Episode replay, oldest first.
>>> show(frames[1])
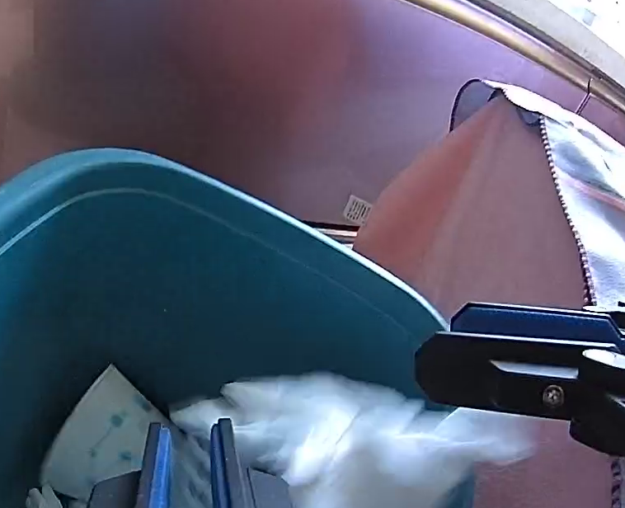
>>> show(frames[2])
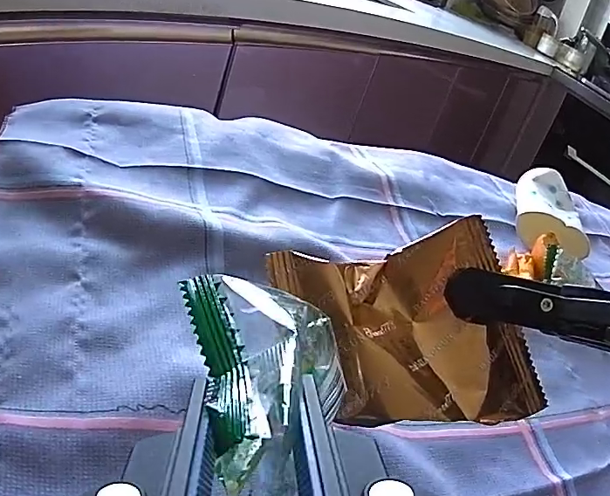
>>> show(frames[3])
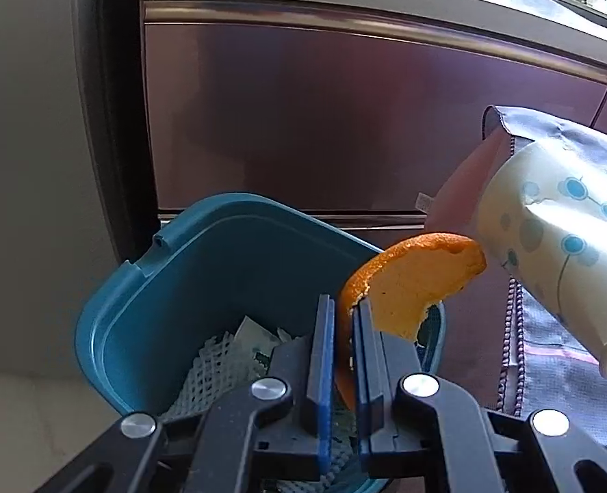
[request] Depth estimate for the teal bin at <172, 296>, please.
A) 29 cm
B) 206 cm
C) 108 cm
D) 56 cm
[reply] A) 29 cm
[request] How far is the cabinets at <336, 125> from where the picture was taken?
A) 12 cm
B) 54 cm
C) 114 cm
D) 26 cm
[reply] B) 54 cm
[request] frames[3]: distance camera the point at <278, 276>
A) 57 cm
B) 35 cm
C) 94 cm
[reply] B) 35 cm
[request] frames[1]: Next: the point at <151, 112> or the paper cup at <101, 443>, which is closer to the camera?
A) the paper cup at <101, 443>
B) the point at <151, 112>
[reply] A) the paper cup at <101, 443>
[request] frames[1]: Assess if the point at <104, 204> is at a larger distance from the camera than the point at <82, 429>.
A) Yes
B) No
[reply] B) No
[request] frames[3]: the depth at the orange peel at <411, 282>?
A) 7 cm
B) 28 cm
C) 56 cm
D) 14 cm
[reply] D) 14 cm
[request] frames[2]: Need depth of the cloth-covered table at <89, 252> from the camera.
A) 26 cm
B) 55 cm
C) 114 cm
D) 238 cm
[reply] A) 26 cm
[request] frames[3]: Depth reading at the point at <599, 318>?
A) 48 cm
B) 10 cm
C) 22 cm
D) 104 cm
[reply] B) 10 cm
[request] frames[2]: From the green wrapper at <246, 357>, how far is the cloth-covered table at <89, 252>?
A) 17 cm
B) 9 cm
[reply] A) 17 cm
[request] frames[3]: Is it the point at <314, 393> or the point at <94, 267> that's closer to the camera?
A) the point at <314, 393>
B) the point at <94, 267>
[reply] A) the point at <314, 393>
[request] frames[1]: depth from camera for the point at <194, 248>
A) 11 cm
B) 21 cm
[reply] B) 21 cm
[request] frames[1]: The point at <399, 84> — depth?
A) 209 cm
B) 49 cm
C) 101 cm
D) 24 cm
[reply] B) 49 cm
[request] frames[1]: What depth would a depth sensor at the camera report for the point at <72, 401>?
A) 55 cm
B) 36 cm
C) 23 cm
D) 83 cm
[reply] C) 23 cm
